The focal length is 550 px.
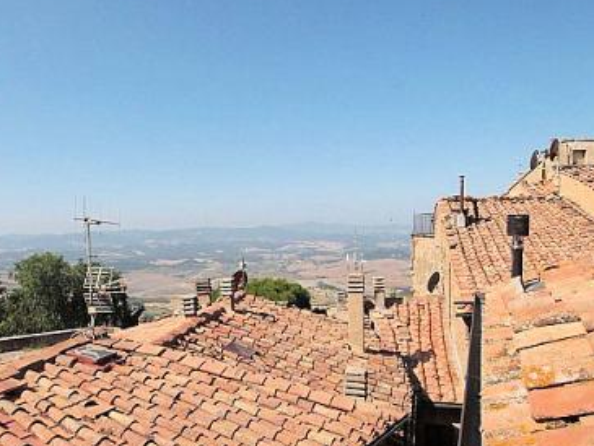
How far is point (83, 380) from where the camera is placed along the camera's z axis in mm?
8511

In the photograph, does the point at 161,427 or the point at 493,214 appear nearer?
the point at 161,427

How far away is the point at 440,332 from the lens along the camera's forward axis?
60.7 ft

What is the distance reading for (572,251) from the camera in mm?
15569

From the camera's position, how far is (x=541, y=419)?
107 inches

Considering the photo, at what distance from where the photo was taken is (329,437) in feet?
26.1

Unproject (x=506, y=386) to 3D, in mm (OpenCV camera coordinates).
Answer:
(1369, 1071, 3540)

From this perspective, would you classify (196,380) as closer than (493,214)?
Yes

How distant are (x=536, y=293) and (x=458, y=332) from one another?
33.2 feet

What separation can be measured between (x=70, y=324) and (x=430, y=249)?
1396 inches

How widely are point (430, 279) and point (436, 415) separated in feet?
43.4

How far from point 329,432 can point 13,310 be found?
4849 centimetres

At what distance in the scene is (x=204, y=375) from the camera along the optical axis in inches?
372

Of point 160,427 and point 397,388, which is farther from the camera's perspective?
point 397,388

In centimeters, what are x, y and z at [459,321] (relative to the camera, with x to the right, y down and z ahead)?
(430, 262, 1440)

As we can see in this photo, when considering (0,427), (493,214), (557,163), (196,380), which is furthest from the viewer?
(557,163)

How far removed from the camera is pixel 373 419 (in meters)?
8.96

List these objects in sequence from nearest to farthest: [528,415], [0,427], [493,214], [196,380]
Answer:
1. [528,415]
2. [0,427]
3. [196,380]
4. [493,214]

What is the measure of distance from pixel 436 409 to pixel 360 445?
765 cm

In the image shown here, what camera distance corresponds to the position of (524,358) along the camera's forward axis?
3438 millimetres

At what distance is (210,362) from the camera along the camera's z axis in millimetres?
9956

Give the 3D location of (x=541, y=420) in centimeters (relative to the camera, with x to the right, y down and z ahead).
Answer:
(122, 99, 271)

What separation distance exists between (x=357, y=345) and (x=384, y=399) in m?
3.23
